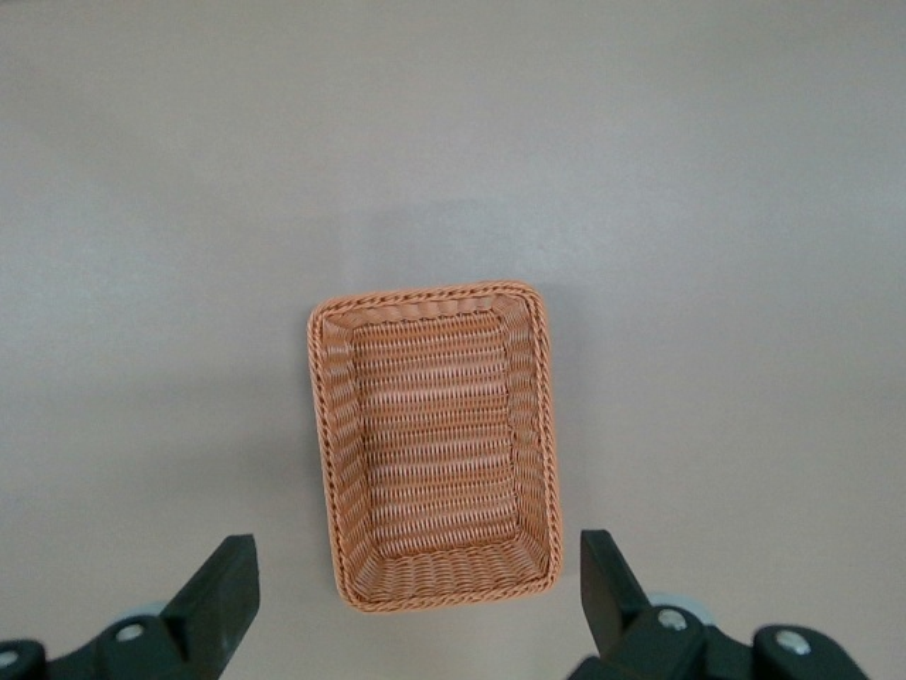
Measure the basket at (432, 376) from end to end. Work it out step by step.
Actual size: about 34.0 cm
Opposite edges: (423, 290), (454, 604)
Apparent size = sqrt((454 - 423)^2 + (604 - 290)^2) = 316 px
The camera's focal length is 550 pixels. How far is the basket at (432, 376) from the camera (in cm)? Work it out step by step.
Depth = focal length * actual size / apparent size = 550 * 34.0 / 316 = 59.2 cm
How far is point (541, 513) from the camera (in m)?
0.61
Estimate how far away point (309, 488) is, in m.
0.63
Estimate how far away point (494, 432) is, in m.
0.63
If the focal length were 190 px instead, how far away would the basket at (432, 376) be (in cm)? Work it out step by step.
Depth = focal length * actual size / apparent size = 190 * 34.0 / 316 = 20.4 cm
